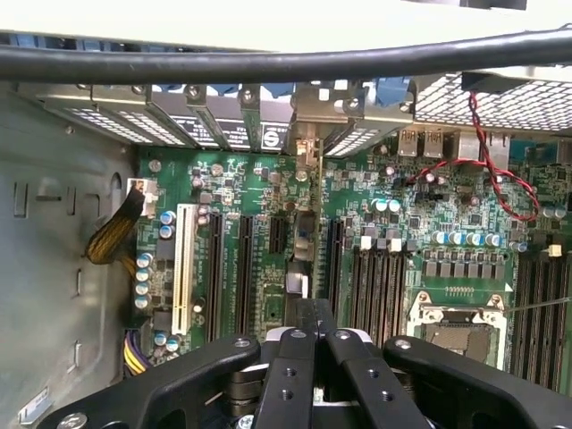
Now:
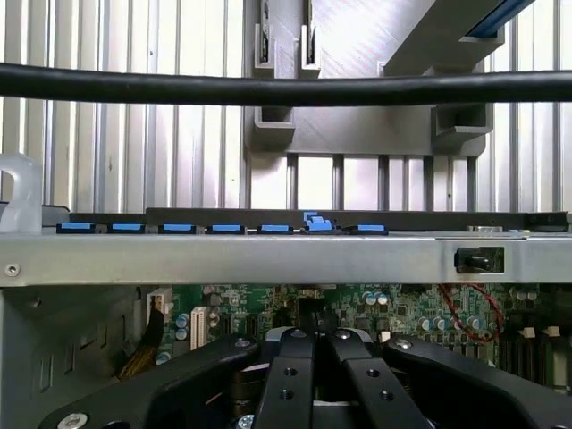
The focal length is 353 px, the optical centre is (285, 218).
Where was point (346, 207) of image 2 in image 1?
hidden
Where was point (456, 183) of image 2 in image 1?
hidden
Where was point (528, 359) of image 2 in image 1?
[549, 284]
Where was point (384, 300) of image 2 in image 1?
[396, 207]
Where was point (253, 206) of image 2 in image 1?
hidden
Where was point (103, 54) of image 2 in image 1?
out of view
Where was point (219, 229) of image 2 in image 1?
moved
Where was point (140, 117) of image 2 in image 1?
out of view
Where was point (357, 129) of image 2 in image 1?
hidden
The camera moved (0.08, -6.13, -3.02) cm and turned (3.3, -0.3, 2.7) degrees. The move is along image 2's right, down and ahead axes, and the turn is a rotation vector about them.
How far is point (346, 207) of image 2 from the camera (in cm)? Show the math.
In image 1: hidden, so can't triangulate
Depth: about 29.8 cm
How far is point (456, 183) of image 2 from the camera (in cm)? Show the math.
In image 1: hidden, so can't triangulate
Depth: about 30.9 cm
